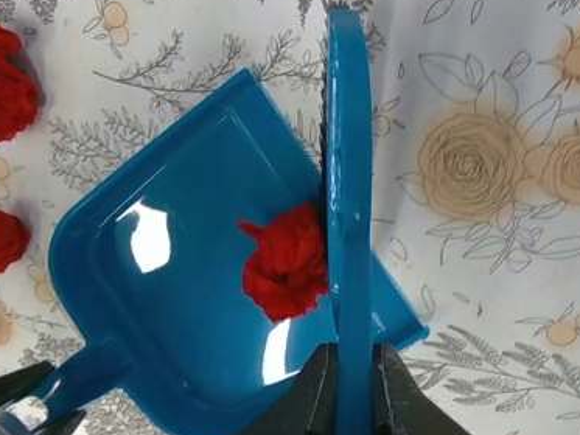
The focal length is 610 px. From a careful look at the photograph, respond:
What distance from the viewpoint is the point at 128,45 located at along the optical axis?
10.32 inches

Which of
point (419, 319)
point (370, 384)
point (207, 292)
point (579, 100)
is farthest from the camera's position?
point (207, 292)

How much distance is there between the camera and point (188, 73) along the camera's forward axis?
0.842ft

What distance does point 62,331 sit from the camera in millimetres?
312

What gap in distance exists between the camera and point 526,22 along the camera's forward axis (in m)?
0.212

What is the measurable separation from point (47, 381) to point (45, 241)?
74mm

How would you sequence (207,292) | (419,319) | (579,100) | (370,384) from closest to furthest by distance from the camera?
(370,384), (579,100), (419,319), (207,292)

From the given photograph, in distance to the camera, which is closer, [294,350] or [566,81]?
[566,81]

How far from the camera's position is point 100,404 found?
0.317m

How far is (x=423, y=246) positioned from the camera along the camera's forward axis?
243 millimetres

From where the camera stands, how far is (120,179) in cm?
25.6

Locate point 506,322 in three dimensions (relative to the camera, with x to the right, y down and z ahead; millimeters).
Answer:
(88, 43, 239)

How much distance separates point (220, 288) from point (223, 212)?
3.4 centimetres

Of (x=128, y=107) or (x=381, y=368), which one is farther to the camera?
(x=128, y=107)

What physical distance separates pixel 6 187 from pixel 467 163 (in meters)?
0.210

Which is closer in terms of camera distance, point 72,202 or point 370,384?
point 370,384

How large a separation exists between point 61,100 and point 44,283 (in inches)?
3.54

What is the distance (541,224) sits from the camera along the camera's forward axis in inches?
8.89

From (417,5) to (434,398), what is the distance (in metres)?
0.160

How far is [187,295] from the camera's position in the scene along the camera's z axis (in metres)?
0.275

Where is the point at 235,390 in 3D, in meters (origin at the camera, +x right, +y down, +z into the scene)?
(-0.025, 0.081, 0.281)

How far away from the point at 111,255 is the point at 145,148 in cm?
5.6

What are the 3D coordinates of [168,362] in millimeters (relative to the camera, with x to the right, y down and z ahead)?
(-56, 67, 283)
